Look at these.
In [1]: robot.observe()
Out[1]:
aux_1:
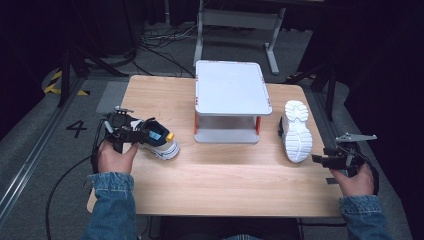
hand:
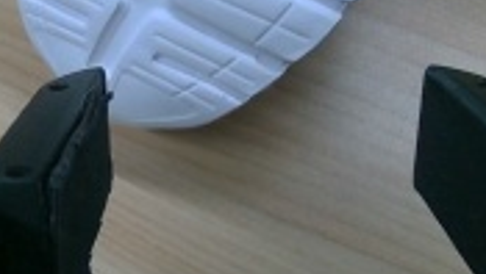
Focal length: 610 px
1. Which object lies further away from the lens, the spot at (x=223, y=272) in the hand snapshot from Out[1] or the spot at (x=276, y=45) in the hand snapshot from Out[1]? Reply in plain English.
Looks like the spot at (x=223, y=272) in the hand snapshot from Out[1].
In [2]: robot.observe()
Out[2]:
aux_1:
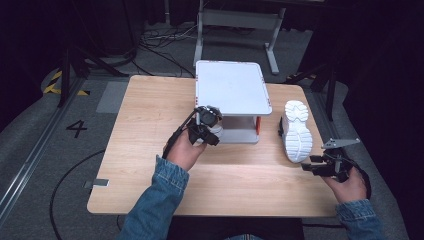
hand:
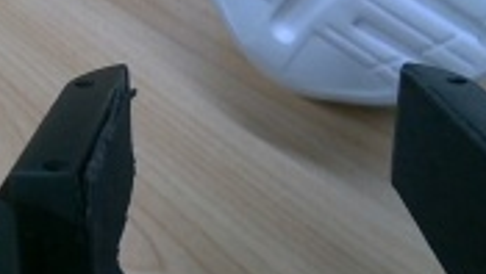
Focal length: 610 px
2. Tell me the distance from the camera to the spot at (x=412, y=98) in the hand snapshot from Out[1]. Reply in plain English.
Its depth is about 19.4cm.
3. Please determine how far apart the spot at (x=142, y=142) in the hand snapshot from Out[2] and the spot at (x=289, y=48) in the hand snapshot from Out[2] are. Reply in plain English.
I get 5.2cm.
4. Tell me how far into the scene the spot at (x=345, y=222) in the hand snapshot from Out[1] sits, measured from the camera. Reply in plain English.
About 18.2cm from the camera.
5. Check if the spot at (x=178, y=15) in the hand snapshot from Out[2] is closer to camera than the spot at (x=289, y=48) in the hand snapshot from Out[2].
No
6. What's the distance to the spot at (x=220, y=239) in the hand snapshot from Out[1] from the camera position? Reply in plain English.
It's about 18.0cm away.
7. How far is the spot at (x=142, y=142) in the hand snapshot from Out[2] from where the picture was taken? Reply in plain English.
Somewhere near 17.0cm.
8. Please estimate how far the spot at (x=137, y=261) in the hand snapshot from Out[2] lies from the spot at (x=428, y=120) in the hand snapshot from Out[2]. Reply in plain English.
I get 9.7cm.
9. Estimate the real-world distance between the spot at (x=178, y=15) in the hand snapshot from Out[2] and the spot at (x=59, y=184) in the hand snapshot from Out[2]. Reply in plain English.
Looks like 11.6cm.
